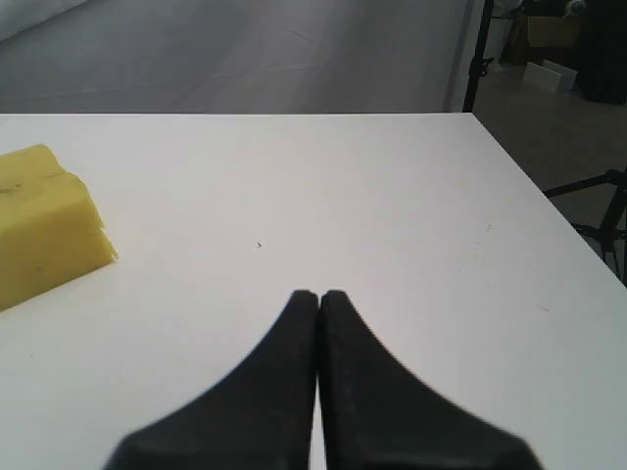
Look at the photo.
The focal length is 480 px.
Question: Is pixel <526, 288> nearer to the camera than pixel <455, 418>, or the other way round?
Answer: Pretty sure it's pixel <455, 418>.

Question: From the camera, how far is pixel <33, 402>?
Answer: Pixel <33, 402> sits about 29.7 centimeters away.

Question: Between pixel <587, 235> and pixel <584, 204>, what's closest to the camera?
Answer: Should be pixel <587, 235>.

